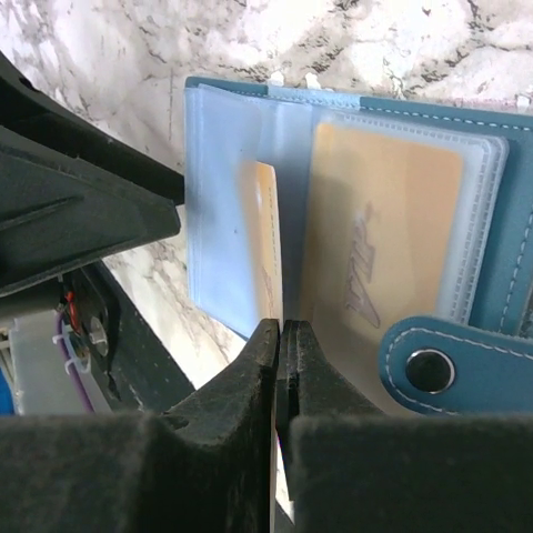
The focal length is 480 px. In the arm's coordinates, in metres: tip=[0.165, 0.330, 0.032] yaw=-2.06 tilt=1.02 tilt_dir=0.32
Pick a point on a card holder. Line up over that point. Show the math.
Card holder: at (499, 363)
Spot straight below the gripper: (336, 313)
Gap right in the picture ≈ 0.066 m
Gap up in the picture ≈ 0.010 m, after correcting for the viewing angle (in raw pixels, the point is below the landing spot)
Picture right, in the arm's axes = (cos(yaw), sin(yaw)) = (cos(-2.06), sin(-2.06)) = (-0.470, -0.883)
Picture up, in the arm's axes = (-sin(yaw), cos(yaw)) = (0.883, -0.470)
Move = gap right × picture right + gap up × picture up = 0.066 × (-0.470, -0.883) + 0.010 × (0.883, -0.470) = (-0.022, -0.063) m
New position = tip + move = (0.165, 0.330) + (-0.022, -0.063) = (0.143, 0.267) m
Length of the move = √((-0.022)² + (-0.063)²) = 0.067 m
Already lined up (within 0.02 m)? 0.067 ≥ 0.02, so no
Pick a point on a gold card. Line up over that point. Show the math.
Gold card: at (384, 178)
Spot straight below the gripper: (336, 313)
Gap right in the picture ≈ 0.028 m
Gap up in the picture ≈ 0.047 m
Picture right, in the arm's axes = (cos(yaw), sin(yaw)) = (cos(-2.06), sin(-2.06)) = (-0.470, -0.883)
Picture up, in the arm's axes = (-sin(yaw), cos(yaw)) = (0.883, -0.470)
Move = gap right × picture right + gap up × picture up = 0.028 × (-0.470, -0.883) + 0.047 × (0.883, -0.470) = (0.028, -0.047) m
New position = tip + move = (0.165, 0.330) + (0.028, -0.047) = (0.193, 0.283) m
Length of the move = √(0.028² + (-0.047)²) = 0.055 m
Already lined up (within 0.02 m)? 0.055 ≥ 0.02, so no
